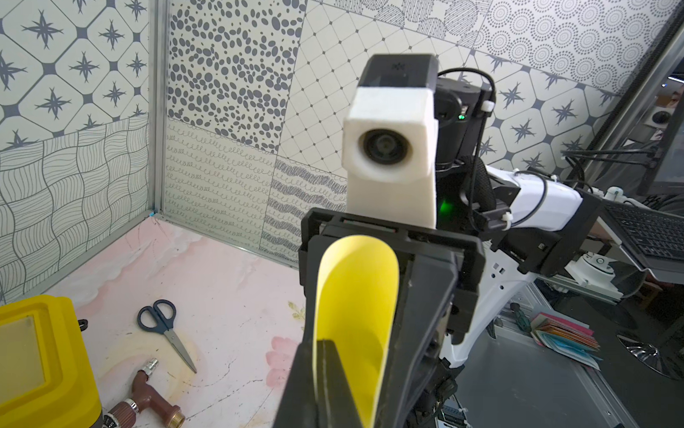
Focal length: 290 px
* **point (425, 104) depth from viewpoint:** 10.8 centimetres.
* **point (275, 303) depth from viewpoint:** 68.9 centimetres.
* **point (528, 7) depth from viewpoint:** 56.9 centimetres.
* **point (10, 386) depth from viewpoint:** 26.3 centimetres.
